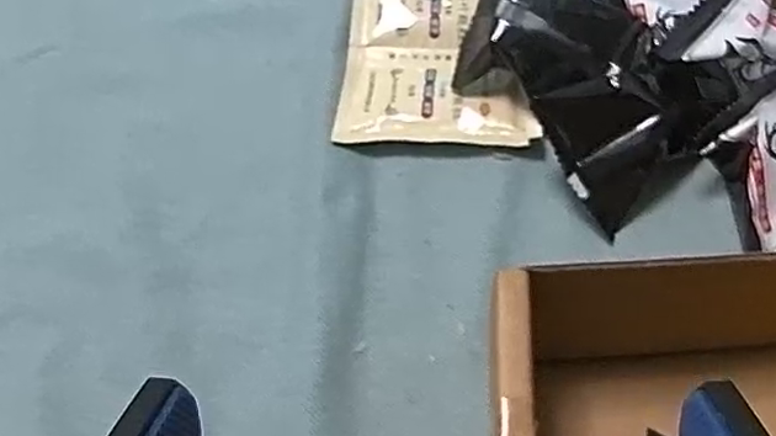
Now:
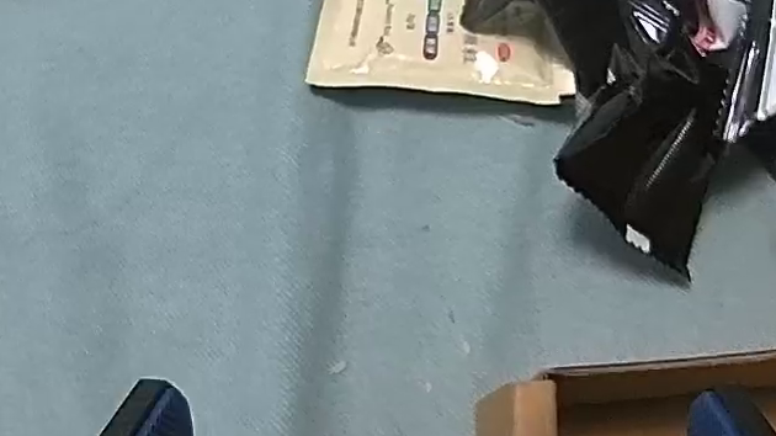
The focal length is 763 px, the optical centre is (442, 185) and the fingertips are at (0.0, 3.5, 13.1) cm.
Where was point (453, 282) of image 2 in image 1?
[451, 281]
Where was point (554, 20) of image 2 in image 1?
[523, 80]
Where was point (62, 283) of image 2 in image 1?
[142, 302]
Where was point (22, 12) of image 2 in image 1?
[101, 99]
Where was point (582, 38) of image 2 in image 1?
[544, 92]
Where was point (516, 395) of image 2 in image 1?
[498, 290]
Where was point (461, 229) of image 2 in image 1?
[456, 242]
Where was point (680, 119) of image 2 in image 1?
[624, 129]
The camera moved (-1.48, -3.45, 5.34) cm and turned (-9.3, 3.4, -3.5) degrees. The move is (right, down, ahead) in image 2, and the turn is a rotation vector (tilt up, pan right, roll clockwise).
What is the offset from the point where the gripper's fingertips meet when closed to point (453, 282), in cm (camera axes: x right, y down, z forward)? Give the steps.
Same point in image 1: (451, 281)
Lens distortion: small
With the camera's turn undone = (451, 281) rotated by (9.3, -3.4, 3.5) degrees = (404, 156)
Shift in y = 156 - 282 = -126 px
Pixels from centre = 156 - 185 = -29 px
Depth = (focal length * move down - pixels from centre * move ahead) / shift = (763 * (-3.45) - (-29) * 5.34) / (-126) = (-2632.35 - (-154.86)) / (-126) = -2477.49 / (-126) = 19.7 cm
Right of the camera = (x - centre x) * depth / focal length = (453 - 442) * 19.7 / 763 = 0.3 cm
Down from the camera = (y - centre y) * depth / focal length = (282 - 185) * 19.7 / 763 = 2.5 cm
Offset = (right, down, depth) - fingertips = (0.3, 2.5, 19.7) - (0.0, 3.5, 13.1) = (0.3, -1.0, 6.6) cm
Between the fingers? no
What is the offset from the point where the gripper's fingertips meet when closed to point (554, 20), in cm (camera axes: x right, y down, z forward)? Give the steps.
Same point in image 1: (523, 80)
Lens distortion: small
With the camera's turn undone = (523, 80) rotated by (9.3, -3.4, 3.5) degrees = (490, -45)
Shift in y = -45 - 20 = -65 px
Pixels from centre = -45 - 185 = -230 px
Depth = (focal length * move down - pixels from centre * move ahead) / shift = (763 * (-3.45) - (-230) * 5.34) / (-65) = (-2632.35 - (-1228.2)) / (-65) = -1404.15 / (-65) = 21.6 cm
Right of the camera ≈ 3.3 cm
Down from the camera ≈ -4.8 cm
Offset = (right, down, depth) - fingertips = (3.3, -4.8, 21.6) - (0.0, 3.5, 13.1) = (3.3, -8.3, 8.5) cm
Between the fingers? no
